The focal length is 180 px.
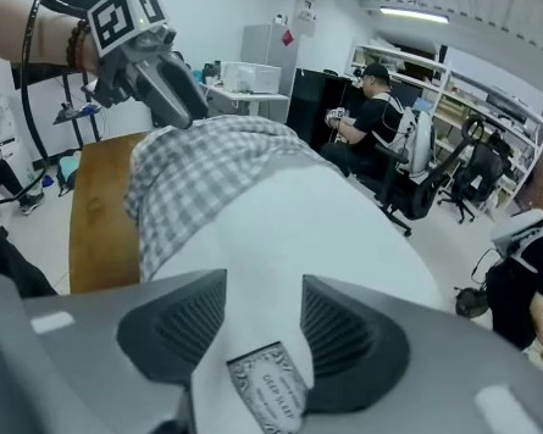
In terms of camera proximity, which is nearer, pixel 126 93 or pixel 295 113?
pixel 126 93

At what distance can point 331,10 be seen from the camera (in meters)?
1.714

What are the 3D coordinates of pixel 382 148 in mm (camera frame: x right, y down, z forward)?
(697, -403, 1014)

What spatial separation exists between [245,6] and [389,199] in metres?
2.493

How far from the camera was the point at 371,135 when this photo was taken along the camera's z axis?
1066 millimetres

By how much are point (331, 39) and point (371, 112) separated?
2467mm

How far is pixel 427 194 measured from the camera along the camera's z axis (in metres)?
1.020

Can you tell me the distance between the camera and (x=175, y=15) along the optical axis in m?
1.054

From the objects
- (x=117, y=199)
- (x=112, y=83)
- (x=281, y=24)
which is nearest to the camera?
(x=112, y=83)

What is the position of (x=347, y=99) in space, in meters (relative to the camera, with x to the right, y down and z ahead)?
(0.770, -1.135, 1.549)

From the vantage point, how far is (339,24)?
1.968 m

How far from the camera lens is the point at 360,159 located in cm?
120.9

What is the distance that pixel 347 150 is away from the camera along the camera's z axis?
1.260 meters

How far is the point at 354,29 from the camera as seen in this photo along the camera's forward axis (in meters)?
2.183

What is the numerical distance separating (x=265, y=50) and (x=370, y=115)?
1.391 metres

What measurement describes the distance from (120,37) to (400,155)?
1.293 metres

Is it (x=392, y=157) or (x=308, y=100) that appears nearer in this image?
(x=392, y=157)

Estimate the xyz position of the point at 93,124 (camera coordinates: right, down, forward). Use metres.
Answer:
(-1.673, -0.775, 1.183)

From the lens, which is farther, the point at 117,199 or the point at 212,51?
the point at 212,51

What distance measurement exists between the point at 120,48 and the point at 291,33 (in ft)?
7.449

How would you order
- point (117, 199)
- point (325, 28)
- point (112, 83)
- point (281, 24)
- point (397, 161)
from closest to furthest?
1. point (112, 83)
2. point (117, 199)
3. point (397, 161)
4. point (281, 24)
5. point (325, 28)

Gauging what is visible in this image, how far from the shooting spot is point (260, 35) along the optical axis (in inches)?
55.58

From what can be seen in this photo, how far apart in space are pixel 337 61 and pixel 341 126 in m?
2.503
